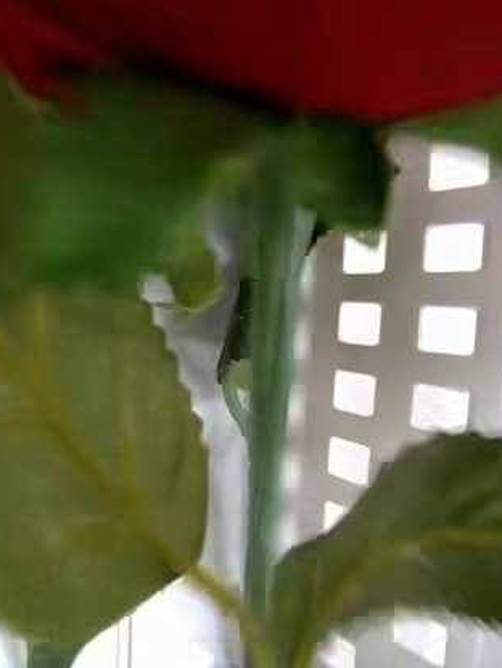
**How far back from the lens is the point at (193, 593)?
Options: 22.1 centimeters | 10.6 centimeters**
22.1 centimeters

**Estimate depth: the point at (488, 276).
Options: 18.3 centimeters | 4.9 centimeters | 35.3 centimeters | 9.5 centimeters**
18.3 centimeters

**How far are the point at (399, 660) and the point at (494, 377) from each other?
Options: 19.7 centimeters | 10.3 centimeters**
10.3 centimeters

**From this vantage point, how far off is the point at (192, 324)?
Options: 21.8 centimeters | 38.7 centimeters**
21.8 centimeters

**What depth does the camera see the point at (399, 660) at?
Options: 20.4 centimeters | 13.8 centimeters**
20.4 centimeters

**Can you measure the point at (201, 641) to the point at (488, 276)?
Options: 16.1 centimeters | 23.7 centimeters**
16.1 centimeters

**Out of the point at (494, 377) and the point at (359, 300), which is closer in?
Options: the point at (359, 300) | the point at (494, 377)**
the point at (494, 377)

